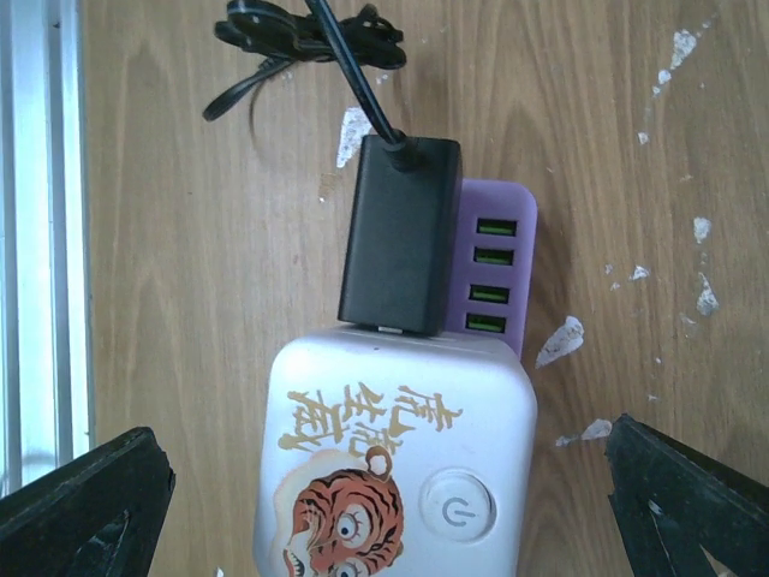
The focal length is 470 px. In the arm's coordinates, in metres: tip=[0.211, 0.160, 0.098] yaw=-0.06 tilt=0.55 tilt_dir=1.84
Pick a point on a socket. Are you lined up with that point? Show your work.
Socket: pixel (397, 457)
Where the gripper would land: (388, 452)
Error right in the picture ~ 0.001 m
Error up in the picture ~ -0.001 m
Picture right, in the arm's axes = (cos(yaw), sin(yaw)) = (cos(-0.06), sin(-0.06)) = (0.998, -0.060)
Picture up, in the arm's axes = (-sin(yaw), cos(yaw)) = (0.060, 0.998)
Move = error right * picture right + error up * picture up = 0.001 * (0.998, -0.060) + (-0.001) * (0.060, 0.998) = (0.001, -0.001) m
Goal = tip + move = (0.211, 0.160) + (0.001, -0.001) = (0.212, 0.159) m
Length of the move = sqrt(0.001**2 + (-0.001)**2) = 0.001 m
Lined up (within 0.02 m)? 0.001 < 0.02, so yes
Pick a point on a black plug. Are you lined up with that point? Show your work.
Black plug: pixel (399, 235)
Where the gripper would land: (388, 452)
Error right in the picture ~ -0.001 m
Error up in the picture ~ 0.048 m
Picture right, in the arm's axes = (cos(yaw), sin(yaw)) = (cos(-0.06), sin(-0.06)) = (0.998, -0.060)
Picture up, in the arm's axes = (-sin(yaw), cos(yaw)) = (0.060, 0.998)
Move = error right * picture right + error up * picture up = -0.001 * (0.998, -0.060) + 0.048 * (0.060, 0.998) = (0.002, 0.048) m
Goal = tip + move = (0.211, 0.160) + (0.002, 0.048) = (0.213, 0.208) m
Length of the move = sqrt(0.002**2 + 0.048**2) = 0.048 m
Lined up (within 0.02 m)? 0.048 >= 0.02, so no
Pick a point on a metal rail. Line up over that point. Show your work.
Metal rail: pixel (36, 241)
Where the gripper would land: (388, 452)
Error right in the picture ~ -0.194 m
Error up in the picture ~ 0.066 m
Picture right, in the arm's axes = (cos(yaw), sin(yaw)) = (cos(-0.06), sin(-0.06)) = (0.998, -0.060)
Picture up, in the arm's axes = (-sin(yaw), cos(yaw)) = (0.060, 0.998)
Move = error right * picture right + error up * picture up = -0.194 * (0.998, -0.060) + 0.066 * (0.060, 0.998) = (-0.190, 0.078) m
Goal = tip + move = (0.211, 0.160) + (-0.190, 0.078) = (0.021, 0.238) m
Length of the move = sqrt((-0.190)**2 + 0.078**2) = 0.205 m
Lined up already (within 0.02 m)? 0.205 >= 0.02, so no
